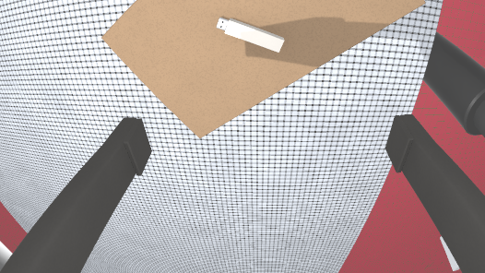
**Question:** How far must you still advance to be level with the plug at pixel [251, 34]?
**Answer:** about 4.0 inches

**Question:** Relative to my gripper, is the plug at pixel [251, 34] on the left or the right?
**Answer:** left

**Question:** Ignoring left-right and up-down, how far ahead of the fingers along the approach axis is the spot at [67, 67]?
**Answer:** about 7.4 inches

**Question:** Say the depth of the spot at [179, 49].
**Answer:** about 8.1 inches

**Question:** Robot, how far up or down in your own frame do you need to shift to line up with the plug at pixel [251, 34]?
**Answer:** 0.3 inches up

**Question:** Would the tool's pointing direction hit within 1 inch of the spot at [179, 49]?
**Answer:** no

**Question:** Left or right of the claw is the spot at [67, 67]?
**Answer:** left

